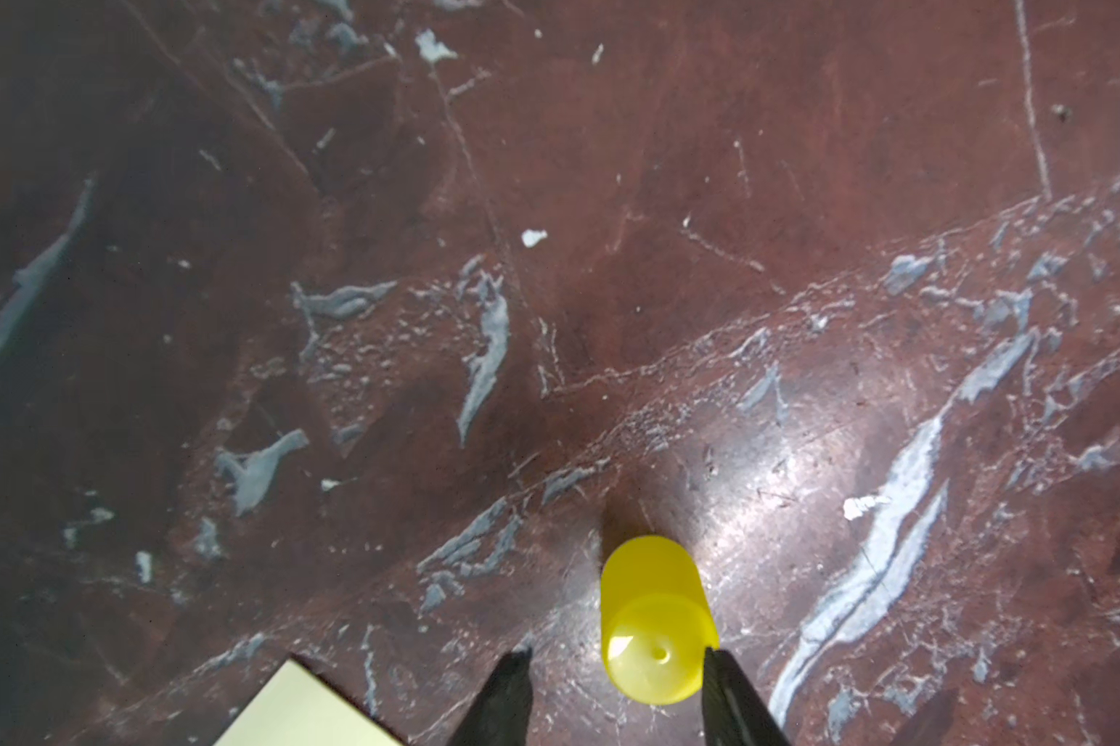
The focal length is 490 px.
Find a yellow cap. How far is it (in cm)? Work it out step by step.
Position in the image: (656, 616)
Edges: (602, 636), (707, 604)
Apparent size = sqrt((707 - 602)**2 + (636 - 604)**2) = 110 px
True size ~ 2.3 cm
Distance = focal length * true size / apparent size = 490 * 2.3 / 110 = 10.2 cm
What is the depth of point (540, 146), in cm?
10.7
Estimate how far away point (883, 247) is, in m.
0.113
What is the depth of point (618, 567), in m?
0.116
